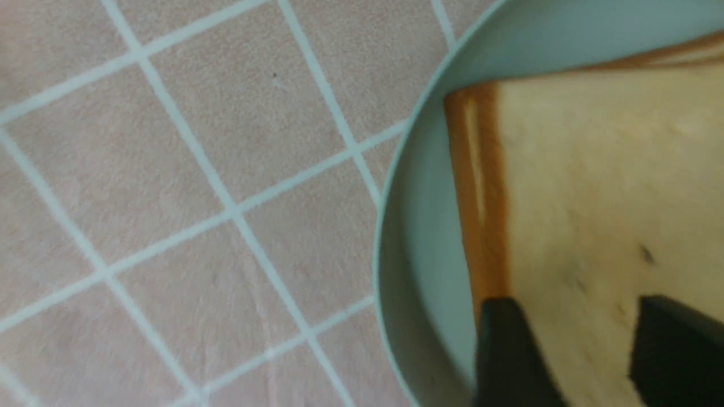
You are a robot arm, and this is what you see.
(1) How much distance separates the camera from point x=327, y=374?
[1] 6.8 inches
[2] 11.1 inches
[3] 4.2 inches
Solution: [1]
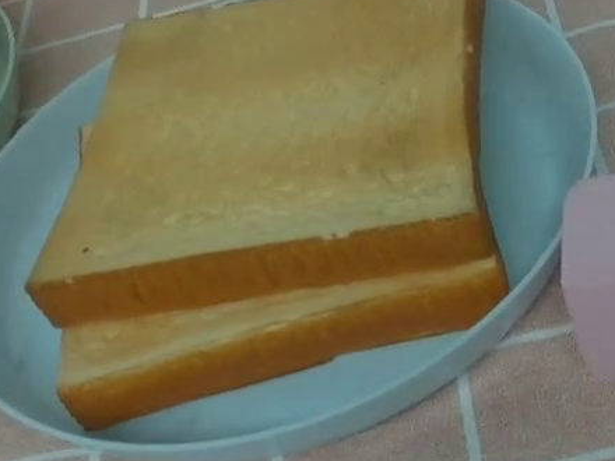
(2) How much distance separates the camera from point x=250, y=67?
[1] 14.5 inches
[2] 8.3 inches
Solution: [1]
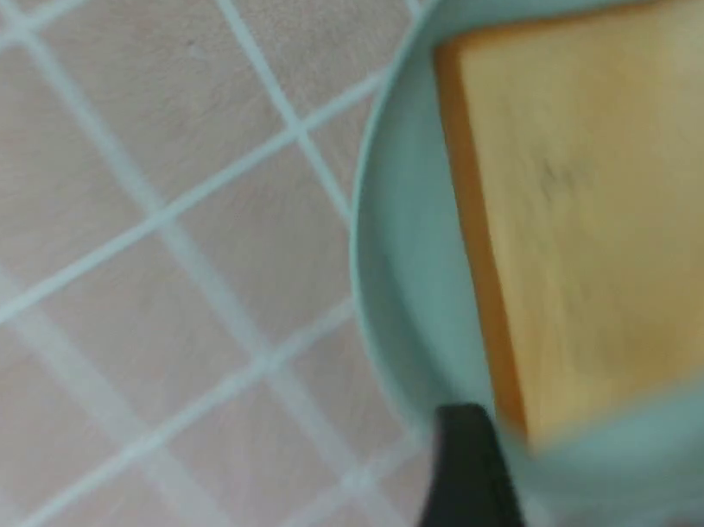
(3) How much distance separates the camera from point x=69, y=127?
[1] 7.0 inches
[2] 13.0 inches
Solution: [1]
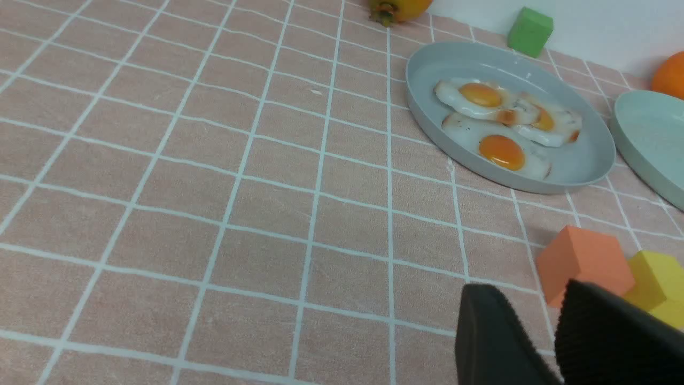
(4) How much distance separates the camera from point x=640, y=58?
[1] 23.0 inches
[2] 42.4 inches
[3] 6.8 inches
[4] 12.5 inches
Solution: [1]
